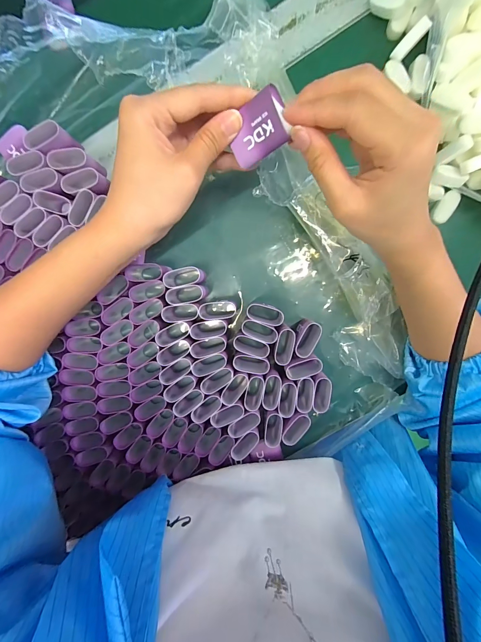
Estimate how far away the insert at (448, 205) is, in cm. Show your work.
Endpoints: (459, 192), (433, 221)
Physical span ~ 3.8 cm
Span in the image = sqrt((459 - 433)**2 + (221 - 192)**2) = 39 px
Focal length ~ 290 px
Depth = focal length * physical span / span in the image = 290 * 3.8 / 39 = 28.3 cm
